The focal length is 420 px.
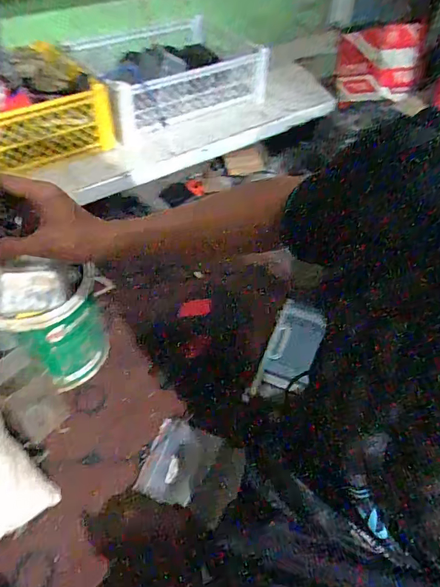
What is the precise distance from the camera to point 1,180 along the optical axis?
40.6 centimetres

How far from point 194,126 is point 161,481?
83.7 centimetres

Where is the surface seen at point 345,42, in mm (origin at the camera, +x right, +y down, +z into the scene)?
(302, -605, 1003)

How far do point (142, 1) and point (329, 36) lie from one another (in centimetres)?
65.1

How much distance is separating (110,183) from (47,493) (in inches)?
23.53

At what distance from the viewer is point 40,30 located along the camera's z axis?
1054mm

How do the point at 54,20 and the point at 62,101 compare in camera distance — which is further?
the point at 54,20

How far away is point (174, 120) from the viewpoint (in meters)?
1.02

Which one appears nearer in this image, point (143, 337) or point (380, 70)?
point (143, 337)

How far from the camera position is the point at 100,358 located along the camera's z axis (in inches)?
28.15

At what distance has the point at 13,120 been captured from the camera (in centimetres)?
78.0

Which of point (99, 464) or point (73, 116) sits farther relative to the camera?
point (73, 116)

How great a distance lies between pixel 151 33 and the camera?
1.08 metres

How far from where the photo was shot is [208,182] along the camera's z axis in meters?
1.11

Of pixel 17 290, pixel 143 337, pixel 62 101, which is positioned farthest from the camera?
pixel 62 101

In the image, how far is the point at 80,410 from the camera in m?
0.67

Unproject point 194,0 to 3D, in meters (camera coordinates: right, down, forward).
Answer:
(-0.070, -0.795, 1.128)

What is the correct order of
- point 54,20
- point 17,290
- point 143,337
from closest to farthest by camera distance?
point 17,290 → point 143,337 → point 54,20

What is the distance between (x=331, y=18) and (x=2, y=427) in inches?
59.13

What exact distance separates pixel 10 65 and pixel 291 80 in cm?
83.7

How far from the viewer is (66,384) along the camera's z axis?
693mm

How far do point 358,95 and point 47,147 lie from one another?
0.79 meters

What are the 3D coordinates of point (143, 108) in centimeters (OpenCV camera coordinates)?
(-17.3, -41.8, 93.9)
